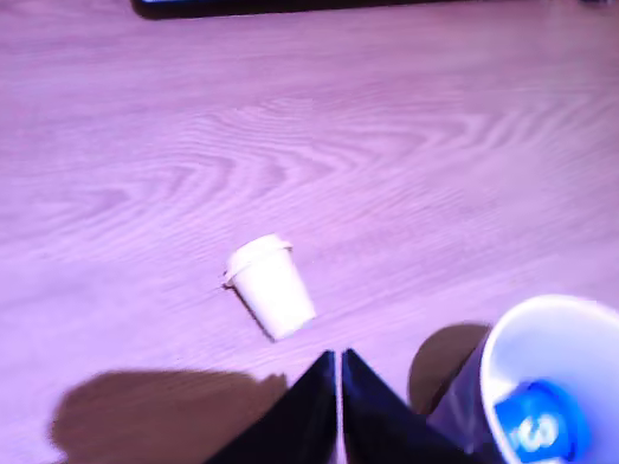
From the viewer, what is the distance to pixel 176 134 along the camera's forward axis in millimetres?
318

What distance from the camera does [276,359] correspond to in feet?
0.832

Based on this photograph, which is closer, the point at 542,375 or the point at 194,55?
the point at 542,375

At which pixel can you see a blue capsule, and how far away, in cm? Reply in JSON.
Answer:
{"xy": [540, 424], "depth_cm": 22.2}

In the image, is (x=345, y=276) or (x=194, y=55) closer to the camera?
(x=345, y=276)

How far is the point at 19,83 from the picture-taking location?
0.317m

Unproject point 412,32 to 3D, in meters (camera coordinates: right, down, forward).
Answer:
(0.079, -0.153, 0.414)

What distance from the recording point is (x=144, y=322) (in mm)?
252

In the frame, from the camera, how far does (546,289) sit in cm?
30.5

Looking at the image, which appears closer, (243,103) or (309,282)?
(309,282)

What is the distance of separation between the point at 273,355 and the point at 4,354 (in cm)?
11.7

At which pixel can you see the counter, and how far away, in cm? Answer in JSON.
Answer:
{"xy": [430, 149], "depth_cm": 34.9}

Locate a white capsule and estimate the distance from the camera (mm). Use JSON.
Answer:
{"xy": [270, 288], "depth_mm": 247}

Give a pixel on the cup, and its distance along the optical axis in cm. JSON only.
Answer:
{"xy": [578, 349], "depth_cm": 22.3}

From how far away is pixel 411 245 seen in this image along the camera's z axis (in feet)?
1.002

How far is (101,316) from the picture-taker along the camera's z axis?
0.819 ft

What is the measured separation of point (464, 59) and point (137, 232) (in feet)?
0.905

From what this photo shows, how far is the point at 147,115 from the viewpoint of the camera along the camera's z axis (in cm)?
32.2

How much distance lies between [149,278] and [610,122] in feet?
1.135

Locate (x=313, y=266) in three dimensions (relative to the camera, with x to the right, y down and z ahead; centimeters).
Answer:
(0.2, 1.9, 28.6)

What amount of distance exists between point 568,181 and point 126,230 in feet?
0.919
